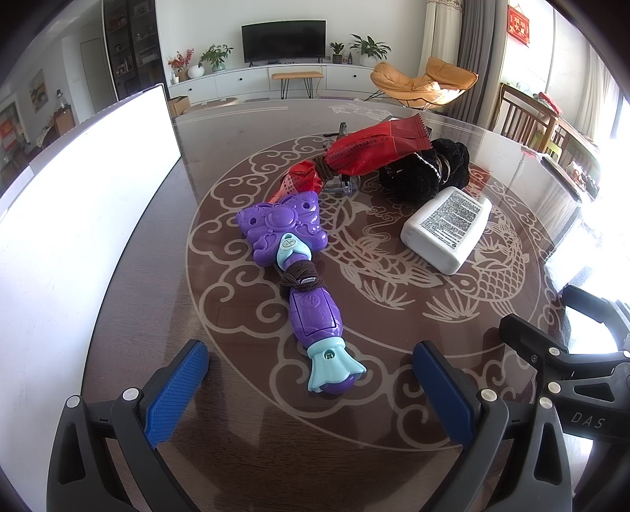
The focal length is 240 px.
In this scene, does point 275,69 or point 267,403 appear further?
point 275,69

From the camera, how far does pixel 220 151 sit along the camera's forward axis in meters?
0.244

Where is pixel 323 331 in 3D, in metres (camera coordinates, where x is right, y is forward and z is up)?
(0.006, 0.098, -0.024)

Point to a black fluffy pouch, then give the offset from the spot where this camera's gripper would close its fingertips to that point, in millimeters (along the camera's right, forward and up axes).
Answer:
(429, 169), offset (90, 22, 111)

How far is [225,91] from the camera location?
79.38 inches

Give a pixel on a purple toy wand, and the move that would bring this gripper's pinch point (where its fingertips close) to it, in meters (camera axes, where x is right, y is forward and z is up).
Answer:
[299, 271], offset (-0.004, -0.016, 0.035)

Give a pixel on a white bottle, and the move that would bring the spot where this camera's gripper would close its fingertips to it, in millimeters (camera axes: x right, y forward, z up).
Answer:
(449, 228), offset (95, 12, 65)

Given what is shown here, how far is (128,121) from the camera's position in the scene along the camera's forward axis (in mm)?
134

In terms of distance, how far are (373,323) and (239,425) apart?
0.084 meters

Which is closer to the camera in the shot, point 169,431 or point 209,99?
point 169,431

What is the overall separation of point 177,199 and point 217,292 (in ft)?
0.387

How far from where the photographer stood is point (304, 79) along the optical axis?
193.3cm

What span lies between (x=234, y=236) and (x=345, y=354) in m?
0.109

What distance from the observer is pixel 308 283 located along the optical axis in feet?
0.354

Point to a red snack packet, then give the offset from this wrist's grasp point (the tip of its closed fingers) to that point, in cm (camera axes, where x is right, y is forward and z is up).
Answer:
[366,151], offset (3.5, -0.2, 10.7)

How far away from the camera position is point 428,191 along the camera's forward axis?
6.33 inches

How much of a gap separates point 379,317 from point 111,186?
20.9 cm

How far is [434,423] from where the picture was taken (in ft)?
0.291

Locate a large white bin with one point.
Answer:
(71, 220)

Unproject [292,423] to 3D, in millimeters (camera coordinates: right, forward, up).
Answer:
(-7, 93, -67)

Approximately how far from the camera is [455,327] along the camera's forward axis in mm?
118

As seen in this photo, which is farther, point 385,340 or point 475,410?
point 385,340
